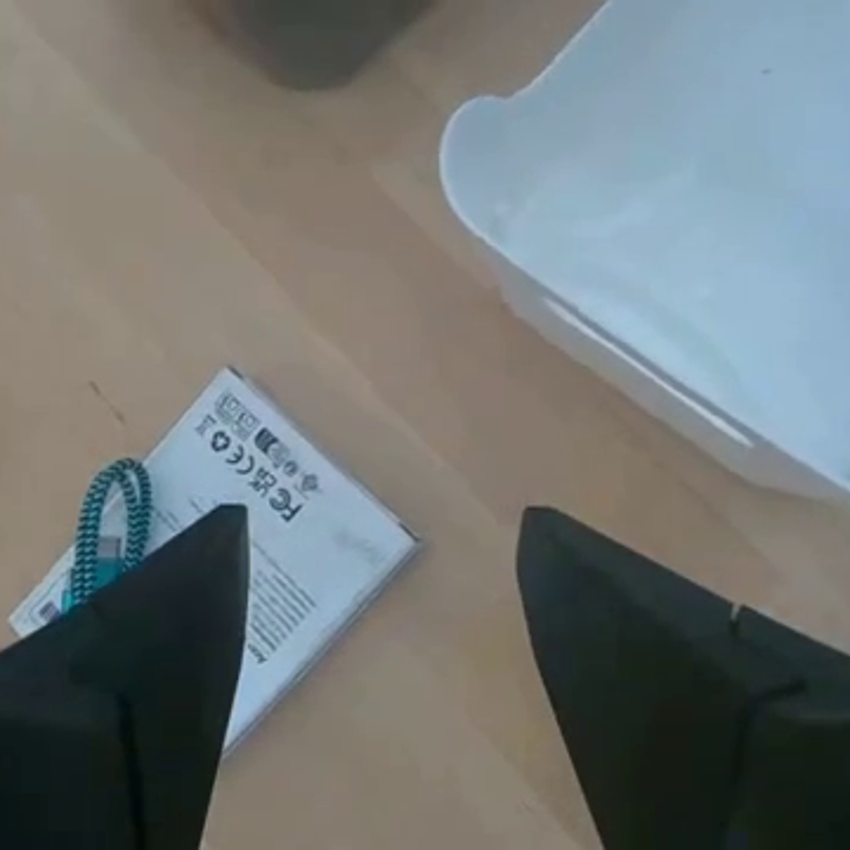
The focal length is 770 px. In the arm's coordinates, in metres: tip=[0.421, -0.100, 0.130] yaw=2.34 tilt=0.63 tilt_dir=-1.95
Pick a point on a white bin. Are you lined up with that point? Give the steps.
White bin: pixel (787, 237)
Where the gripper would land if it went straight down: (472, 569)
Offset right in the image ≈ 0.095 m
Offset up in the image ≈ 0.096 m
Image right, in the arm's axes = (cos(yaw), sin(yaw)) = (cos(2.34), sin(2.34)) = (-0.696, 0.718)
Image up, in the arm's axes = (-sin(yaw), cos(yaw)) = (-0.718, -0.696)
Move = offset right * image right + offset up * image up = 0.095 * (-0.696, 0.718) + 0.096 * (-0.718, -0.696) = (-0.135, 0.001) m
Target = tip + move = (0.421, -0.100) + (-0.135, 0.001) = (0.286, -0.099) m
Length of the move = sqrt((-0.135)^2 + 0.001^2) = 0.135 m
Lined up (within 0.02 m)? 0.135 >= 0.02, so no
